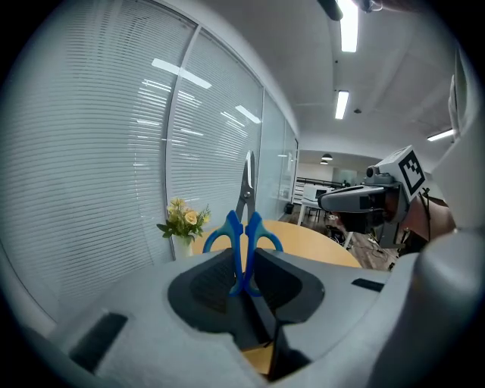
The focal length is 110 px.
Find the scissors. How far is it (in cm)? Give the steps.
Location: (233, 228)
Edges: (226, 216), (280, 242)
Size in pixels = sqrt((280 - 226)^2 + (242 - 216)^2) = 60 px
Real size: about 6.3 cm
Depth = focal length * real size / size in pixels = 110 * 6.3 / 60 = 11.6 cm
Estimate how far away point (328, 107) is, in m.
2.350
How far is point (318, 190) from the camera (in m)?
1.690
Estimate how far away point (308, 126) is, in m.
3.057
